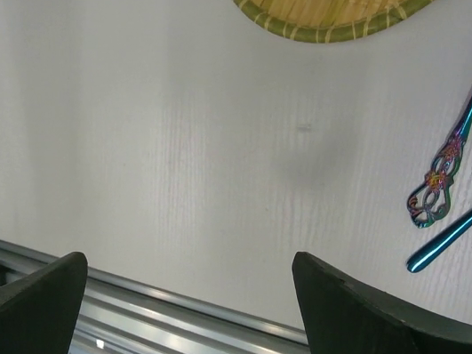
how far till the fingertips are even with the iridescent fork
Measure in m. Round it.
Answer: 0.08 meters.
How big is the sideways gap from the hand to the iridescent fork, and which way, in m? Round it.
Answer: 0.17 meters to the right.
